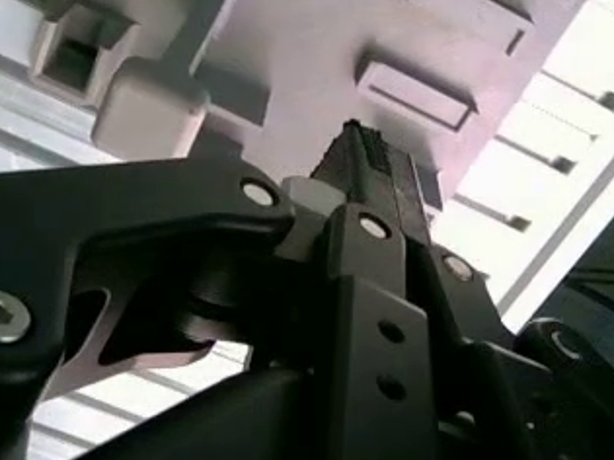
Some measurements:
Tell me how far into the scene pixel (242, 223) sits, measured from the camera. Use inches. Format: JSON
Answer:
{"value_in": 4.4}
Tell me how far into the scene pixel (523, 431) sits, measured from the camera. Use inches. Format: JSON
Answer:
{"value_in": 3.5}
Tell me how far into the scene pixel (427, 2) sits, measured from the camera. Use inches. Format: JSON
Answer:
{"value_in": 13.2}
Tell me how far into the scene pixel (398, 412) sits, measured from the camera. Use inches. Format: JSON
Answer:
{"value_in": 3.3}
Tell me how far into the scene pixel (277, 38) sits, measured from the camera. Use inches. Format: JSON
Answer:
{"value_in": 14.1}
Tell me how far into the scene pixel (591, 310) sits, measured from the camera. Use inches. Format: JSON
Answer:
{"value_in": 55.8}
